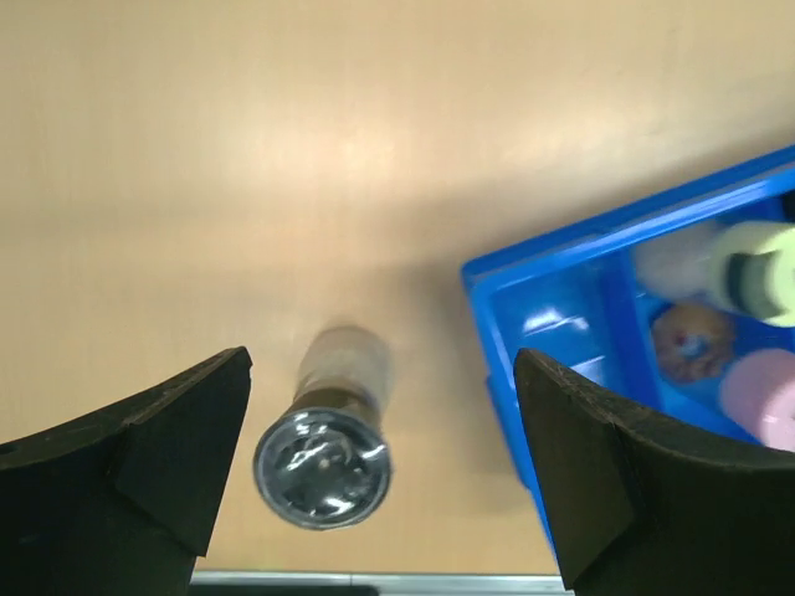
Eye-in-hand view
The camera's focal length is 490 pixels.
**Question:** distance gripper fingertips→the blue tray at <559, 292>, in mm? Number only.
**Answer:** 207

